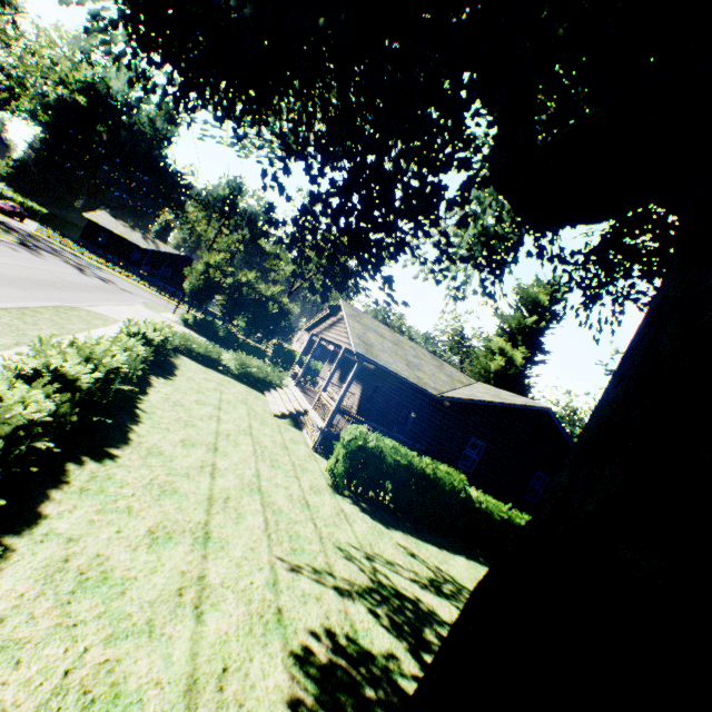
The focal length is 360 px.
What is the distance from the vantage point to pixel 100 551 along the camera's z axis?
5.02 meters

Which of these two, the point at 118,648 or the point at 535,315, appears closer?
the point at 118,648

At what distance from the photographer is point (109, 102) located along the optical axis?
71250mm

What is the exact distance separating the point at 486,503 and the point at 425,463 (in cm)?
326

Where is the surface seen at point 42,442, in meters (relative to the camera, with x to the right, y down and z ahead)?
(-4.98, 1.37, 5.66)

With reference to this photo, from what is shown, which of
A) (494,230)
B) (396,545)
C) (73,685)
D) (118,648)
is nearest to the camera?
(73,685)

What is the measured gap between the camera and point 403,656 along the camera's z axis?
20.0ft

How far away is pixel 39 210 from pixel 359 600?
253 feet

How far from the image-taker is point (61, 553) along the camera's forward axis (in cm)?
469

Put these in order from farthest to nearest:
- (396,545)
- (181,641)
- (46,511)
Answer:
(396,545) → (46,511) → (181,641)

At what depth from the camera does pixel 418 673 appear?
5.90m

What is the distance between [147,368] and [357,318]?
9.57 metres

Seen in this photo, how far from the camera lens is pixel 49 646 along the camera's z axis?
11.9 ft

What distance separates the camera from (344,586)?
280 inches

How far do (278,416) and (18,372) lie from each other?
1082cm

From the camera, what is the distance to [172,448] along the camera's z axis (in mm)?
8906

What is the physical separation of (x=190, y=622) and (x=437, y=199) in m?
6.45

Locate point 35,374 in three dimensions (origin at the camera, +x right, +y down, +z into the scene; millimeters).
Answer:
(-6114, 350, 6781)

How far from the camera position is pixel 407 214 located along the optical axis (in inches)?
258

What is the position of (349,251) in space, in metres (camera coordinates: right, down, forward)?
(-0.09, -1.52, 5.20)

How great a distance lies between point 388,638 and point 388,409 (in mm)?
14807

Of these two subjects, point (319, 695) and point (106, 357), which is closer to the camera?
point (319, 695)

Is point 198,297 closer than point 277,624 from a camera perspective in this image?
No
